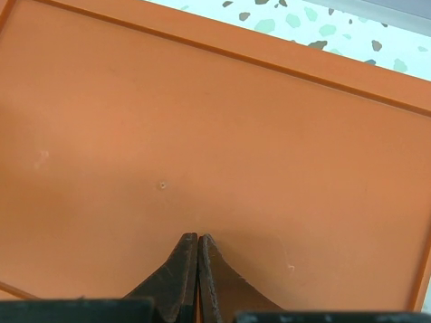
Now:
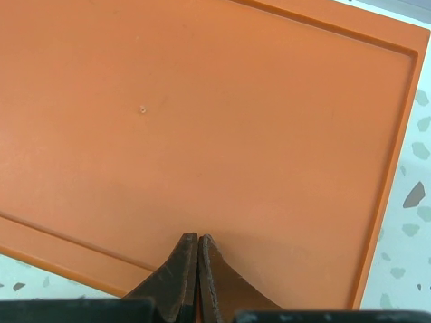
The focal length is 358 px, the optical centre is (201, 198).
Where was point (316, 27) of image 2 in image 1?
[349, 94]
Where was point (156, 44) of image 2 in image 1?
[179, 114]
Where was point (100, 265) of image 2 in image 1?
out of view
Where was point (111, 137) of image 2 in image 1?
[133, 213]
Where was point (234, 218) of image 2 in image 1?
hidden
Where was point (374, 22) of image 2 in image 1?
[413, 88]
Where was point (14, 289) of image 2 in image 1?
out of view
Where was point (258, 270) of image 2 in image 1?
out of view
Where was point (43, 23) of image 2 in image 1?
[67, 93]
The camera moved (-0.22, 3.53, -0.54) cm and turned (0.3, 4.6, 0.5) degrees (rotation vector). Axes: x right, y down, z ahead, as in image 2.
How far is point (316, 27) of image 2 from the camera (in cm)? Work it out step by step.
Same point in image 1: (349, 94)
Lens distortion: small
Corrected for the turn = (349, 94) rotated by (-0.3, -4.6, -0.5) degrees = (315, 98)
Shift in y = 98 - 27 = 71 px
Pixels from centre = 98 - 198 = -100 px
Depth = (focal length · move down - pixels from centre · move ahead) / shift = (358 · 3.53 - (-100) · (-0.54)) / 71 = (1263.74 - 54) / 71 = 1209.74 / 71 = 17.0 cm
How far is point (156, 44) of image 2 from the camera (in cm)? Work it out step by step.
Same point in image 1: (179, 114)
Lens distortion: small
Corrected for the turn = (179, 114) rotated by (-0.3, -4.6, -0.5) degrees = (149, 116)
Shift in y = 116 - 44 = 72 px
Pixels from centre = 116 - 198 = -82 px
Depth = (focal length · move down - pixels from centre · move ahead) / shift = (358 · 3.53 - (-82) · (-0.54)) / 72 = (1263.74 - 44.28) / 72 = 1219.46 / 72 = 16.9 cm
